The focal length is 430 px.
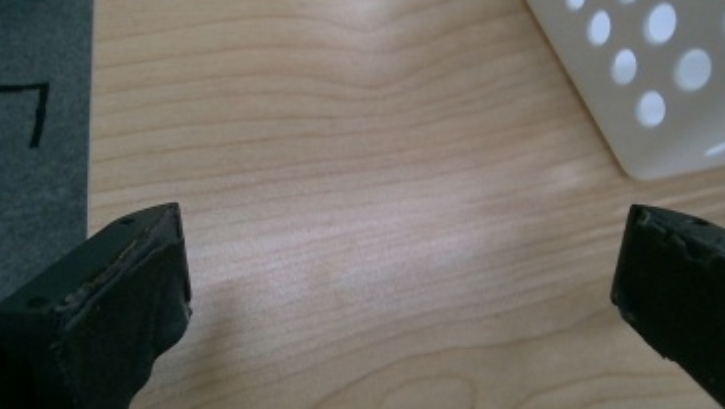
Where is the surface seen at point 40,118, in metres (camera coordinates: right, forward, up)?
(-0.693, 0.913, 0.186)

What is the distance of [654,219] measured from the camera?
0.08 meters

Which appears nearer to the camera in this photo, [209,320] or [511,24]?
[209,320]

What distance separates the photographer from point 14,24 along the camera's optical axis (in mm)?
1014

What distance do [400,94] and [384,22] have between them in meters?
0.03

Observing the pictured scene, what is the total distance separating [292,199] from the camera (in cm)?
12.5

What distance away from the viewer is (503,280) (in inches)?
4.71

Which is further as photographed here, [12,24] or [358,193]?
[12,24]

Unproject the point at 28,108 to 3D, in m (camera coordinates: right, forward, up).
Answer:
(-0.724, 0.920, 0.209)

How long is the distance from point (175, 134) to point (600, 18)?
0.432ft

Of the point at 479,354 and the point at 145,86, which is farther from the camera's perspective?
the point at 145,86

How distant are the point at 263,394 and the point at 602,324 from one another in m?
0.09

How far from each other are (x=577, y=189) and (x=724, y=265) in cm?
6.9

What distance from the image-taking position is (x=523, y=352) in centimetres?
11.2

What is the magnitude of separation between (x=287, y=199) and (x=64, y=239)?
87.6 cm

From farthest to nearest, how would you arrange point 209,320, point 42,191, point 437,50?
point 42,191 > point 437,50 > point 209,320

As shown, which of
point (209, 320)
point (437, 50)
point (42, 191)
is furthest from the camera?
point (42, 191)

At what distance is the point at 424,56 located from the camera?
5.95 inches

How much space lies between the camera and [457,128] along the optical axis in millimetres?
139

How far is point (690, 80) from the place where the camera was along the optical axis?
105 mm

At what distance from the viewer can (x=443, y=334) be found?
113 millimetres

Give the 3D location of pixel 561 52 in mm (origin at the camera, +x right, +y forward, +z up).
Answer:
(68, 149, 52)

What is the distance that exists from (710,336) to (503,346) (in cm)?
4.9
